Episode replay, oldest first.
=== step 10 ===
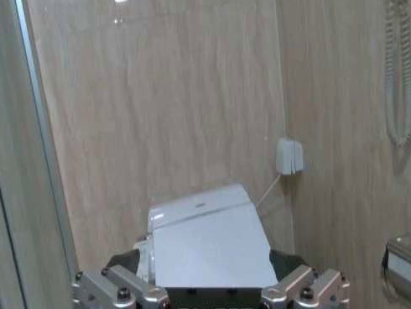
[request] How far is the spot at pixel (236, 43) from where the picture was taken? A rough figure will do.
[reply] The camera is 1244 mm from the spot at pixel (236, 43).
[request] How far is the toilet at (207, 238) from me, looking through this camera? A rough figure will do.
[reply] The camera is 886 mm from the toilet at (207, 238).
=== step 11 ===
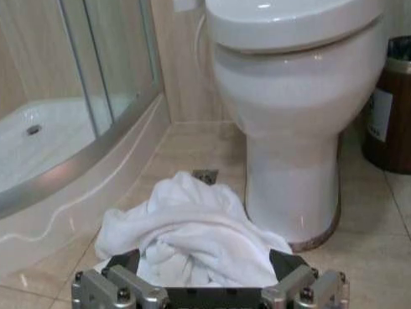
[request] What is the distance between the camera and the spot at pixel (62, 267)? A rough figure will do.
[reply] The camera is 805 mm from the spot at pixel (62, 267).
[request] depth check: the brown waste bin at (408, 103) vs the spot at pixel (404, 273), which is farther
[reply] My answer is the brown waste bin at (408, 103).
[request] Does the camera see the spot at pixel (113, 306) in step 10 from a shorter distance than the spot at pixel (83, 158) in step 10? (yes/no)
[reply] Yes.
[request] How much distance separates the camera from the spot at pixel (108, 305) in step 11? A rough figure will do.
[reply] Around 127 mm.
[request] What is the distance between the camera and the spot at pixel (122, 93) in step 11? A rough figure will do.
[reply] I'd estimate 1040 mm.
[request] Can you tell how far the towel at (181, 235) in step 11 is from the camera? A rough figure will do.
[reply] 698 mm from the camera.
